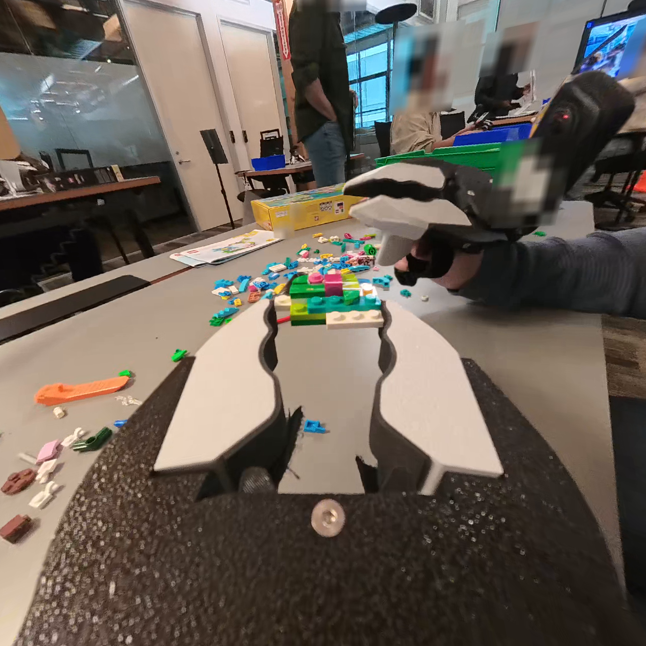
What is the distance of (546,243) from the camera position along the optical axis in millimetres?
265

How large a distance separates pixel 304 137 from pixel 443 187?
5.839 ft

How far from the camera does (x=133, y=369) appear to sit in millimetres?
285

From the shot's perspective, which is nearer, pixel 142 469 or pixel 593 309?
pixel 142 469

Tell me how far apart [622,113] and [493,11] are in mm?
7204

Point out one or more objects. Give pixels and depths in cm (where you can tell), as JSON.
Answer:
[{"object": "orange brick separator", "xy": [81, 389], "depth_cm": 25.8}, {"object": "green bin", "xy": [445, 155]}, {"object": "grey table", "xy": [135, 336], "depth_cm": 34.0}, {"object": "booklet", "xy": [226, 247], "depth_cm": 61.3}, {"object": "yellow box", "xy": [305, 209]}]

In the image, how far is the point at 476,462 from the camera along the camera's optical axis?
0.062m

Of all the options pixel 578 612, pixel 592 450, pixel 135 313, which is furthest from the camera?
pixel 135 313

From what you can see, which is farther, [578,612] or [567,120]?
[567,120]

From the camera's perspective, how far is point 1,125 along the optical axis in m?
1.119

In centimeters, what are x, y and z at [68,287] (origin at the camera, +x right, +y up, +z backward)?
(-46.9, 6.7, -52.5)

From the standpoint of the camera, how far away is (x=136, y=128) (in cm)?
328.8

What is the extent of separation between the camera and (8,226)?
1.180 meters

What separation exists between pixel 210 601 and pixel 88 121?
14.297 ft

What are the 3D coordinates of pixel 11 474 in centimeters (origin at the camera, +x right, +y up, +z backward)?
(-20.9, -10.1, -19.1)

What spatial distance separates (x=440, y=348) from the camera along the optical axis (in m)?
0.096

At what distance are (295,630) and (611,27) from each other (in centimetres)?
641.6

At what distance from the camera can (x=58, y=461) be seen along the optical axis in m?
0.202
